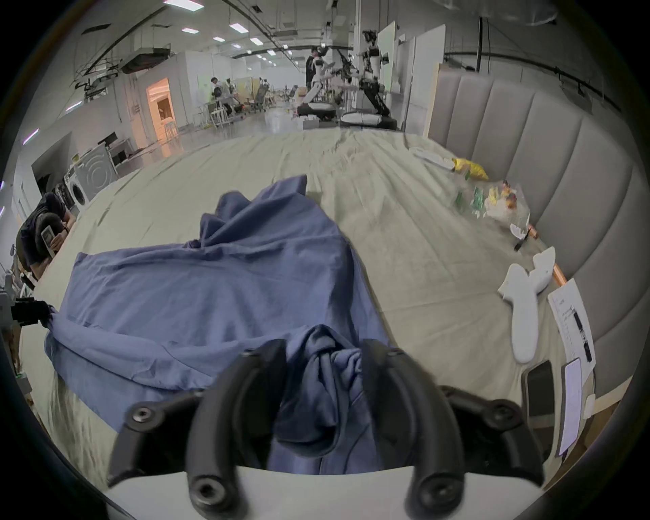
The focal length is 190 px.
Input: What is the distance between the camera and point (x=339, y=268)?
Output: Approx. 19.0 centimeters.
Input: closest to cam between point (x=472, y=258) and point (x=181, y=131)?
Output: Point (x=472, y=258).
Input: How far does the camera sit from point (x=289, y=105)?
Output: Approx. 451.9 centimeters.
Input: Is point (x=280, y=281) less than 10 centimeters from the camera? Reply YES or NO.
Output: NO.
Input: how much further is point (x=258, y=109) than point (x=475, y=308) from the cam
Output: Approx. 433.0 centimeters.
